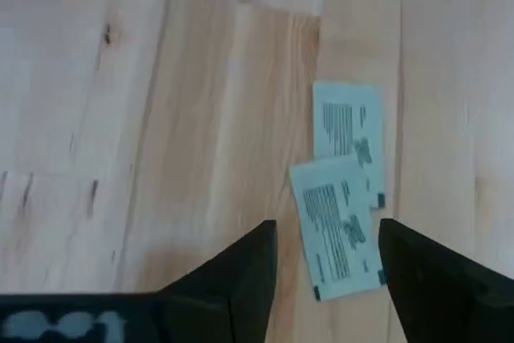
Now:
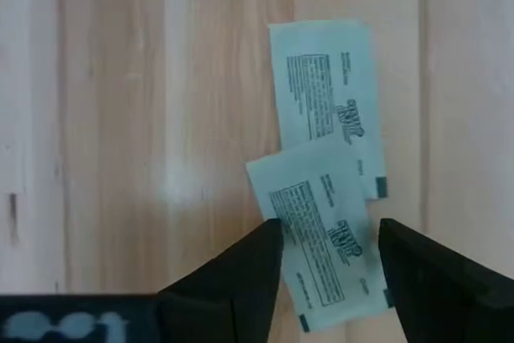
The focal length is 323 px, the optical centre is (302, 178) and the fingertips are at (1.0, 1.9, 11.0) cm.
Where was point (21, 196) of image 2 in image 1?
[101, 183]
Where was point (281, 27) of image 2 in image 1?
[322, 84]
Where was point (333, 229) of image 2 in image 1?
[347, 221]
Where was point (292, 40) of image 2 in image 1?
[329, 93]
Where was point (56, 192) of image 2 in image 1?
[128, 183]
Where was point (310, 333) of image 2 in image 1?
[321, 302]
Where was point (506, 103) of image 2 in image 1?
[460, 157]
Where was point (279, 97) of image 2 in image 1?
[316, 129]
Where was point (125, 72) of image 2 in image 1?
[196, 105]
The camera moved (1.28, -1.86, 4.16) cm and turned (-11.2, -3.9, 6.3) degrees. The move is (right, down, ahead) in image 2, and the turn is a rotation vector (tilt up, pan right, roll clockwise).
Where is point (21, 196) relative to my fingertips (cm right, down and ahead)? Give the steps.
Same point in image 1: (101, 183)
Lens distortion: small
With the camera's turn undone = (101, 183) rotated by (11.2, 3.9, -6.3) degrees = (127, 141)
Disparity in x = 127 - 21 = 106 px
Pixels from centre = 127 - 302 = -175 px
Depth = (focal length * move right - pixels from centre * move ahead) / disparity = (323 * 1.28 - (-175) * 4.16) / 106 = (413.44 - (-728)) / 106 = 1141.44 / 106 = 10.8 cm
Right of the camera = (x - centre x) * depth / focal length = (21 - 302) * 10.8 / 323 = -9.4 cm
Down from the camera = (y - centre y) * depth / focal length = (196 - 178) * 10.8 / 323 = 0.6 cm
Offset = (right, down, depth) - fingertips = (-9.4, 0.6, 10.8) - (1.0, 1.9, 11.0) = (-10.4, -1.3, -0.2) cm
Would the fingertips close on that exact spot? no
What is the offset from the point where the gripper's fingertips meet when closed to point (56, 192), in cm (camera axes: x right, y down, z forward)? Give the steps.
Same point in image 1: (128, 183)
Lens distortion: small
With the camera's turn undone = (128, 183) rotated by (11.2, 3.9, -6.3) degrees = (152, 138)
Disparity in x = 152 - 56 = 96 px
Pixels from centre = 152 - 302 = -150 px
Depth = (focal length * move right - pixels from centre * move ahead) / disparity = (323 * 1.28 - (-150) * 4.16) / 96 = (413.44 - (-624)) / 96 = 1037.44 / 96 = 10.8 cm
Right of the camera = (x - centre x) * depth / focal length = (56 - 302) * 10.8 / 323 = -8.2 cm
Down from the camera = (y - centre y) * depth / focal length = (192 - 178) * 10.8 / 323 = 0.5 cm
Offset = (right, down, depth) - fingertips = (-8.2, 0.5, 10.8) - (1.0, 1.9, 11.0) = (-9.2, -1.4, -0.2) cm
Would the fingertips close on that exact spot? no
